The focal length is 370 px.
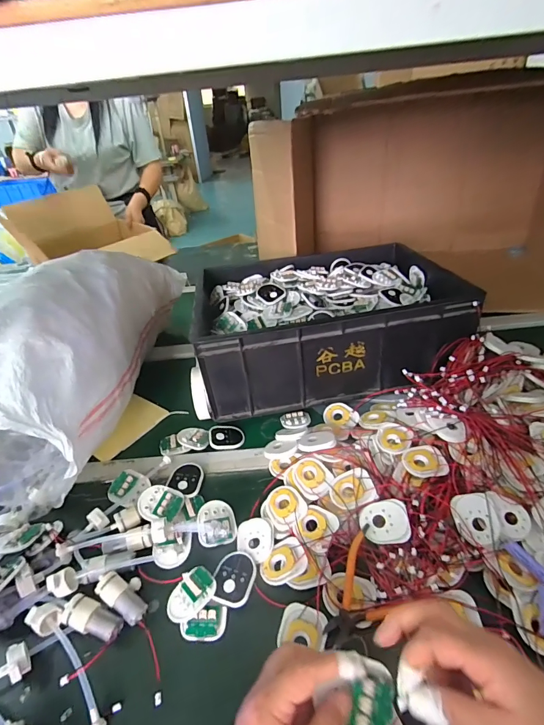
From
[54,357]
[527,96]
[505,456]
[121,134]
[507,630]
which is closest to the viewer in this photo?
[507,630]

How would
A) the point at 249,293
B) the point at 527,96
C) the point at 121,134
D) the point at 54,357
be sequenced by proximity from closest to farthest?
the point at 54,357, the point at 249,293, the point at 527,96, the point at 121,134

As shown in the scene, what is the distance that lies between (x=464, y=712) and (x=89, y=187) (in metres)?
1.604

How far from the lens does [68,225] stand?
53.74 inches

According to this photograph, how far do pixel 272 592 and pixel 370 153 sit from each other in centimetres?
117.4

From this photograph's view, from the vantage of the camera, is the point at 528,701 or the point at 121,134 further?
the point at 121,134

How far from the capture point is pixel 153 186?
4.712 feet

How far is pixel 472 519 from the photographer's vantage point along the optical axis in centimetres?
43.8

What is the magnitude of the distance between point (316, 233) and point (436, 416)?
925 mm

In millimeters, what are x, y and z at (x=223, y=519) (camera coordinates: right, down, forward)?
(-64, 207, 492)

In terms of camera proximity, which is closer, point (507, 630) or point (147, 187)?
point (507, 630)

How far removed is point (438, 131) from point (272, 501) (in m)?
1.259

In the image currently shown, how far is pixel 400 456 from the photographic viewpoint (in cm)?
52.0

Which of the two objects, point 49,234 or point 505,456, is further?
point 49,234

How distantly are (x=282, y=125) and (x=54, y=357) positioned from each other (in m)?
0.626

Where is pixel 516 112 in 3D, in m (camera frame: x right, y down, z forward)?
(0.662, -0.679, 1.008)

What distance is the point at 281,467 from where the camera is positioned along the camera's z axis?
55.8 centimetres

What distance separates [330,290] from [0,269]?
1366mm

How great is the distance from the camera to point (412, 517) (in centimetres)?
45.6

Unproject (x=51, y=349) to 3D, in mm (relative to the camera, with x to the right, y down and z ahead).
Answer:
(-325, -19, 549)

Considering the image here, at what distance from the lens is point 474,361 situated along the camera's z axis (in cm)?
59.6

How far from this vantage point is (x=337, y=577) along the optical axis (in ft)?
1.418

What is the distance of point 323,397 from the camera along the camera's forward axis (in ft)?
2.123
